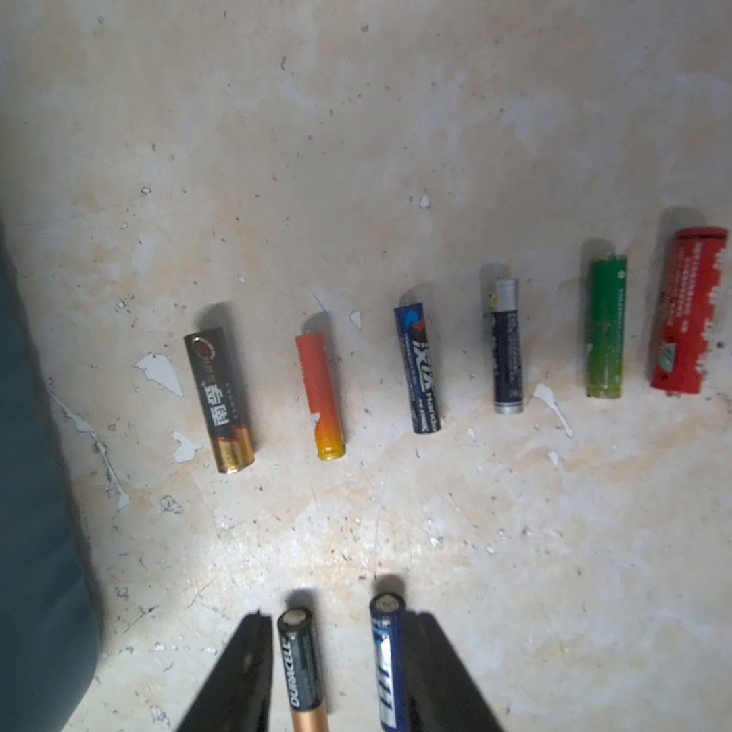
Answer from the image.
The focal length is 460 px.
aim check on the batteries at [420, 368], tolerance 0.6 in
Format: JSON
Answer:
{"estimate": false}
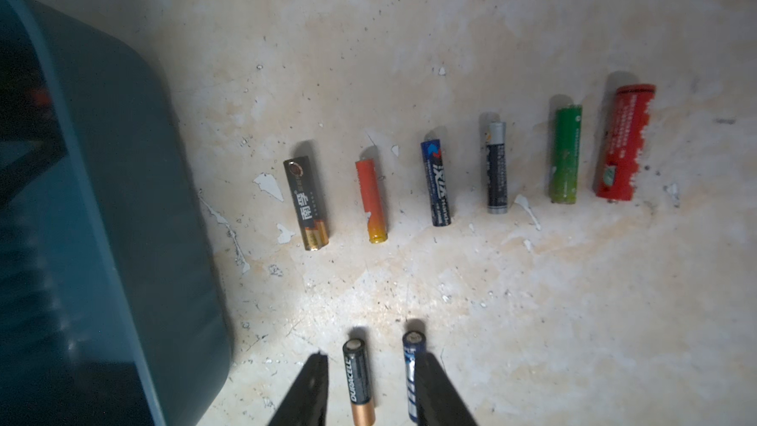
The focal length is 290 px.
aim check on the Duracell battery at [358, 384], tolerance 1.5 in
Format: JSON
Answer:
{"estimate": false}
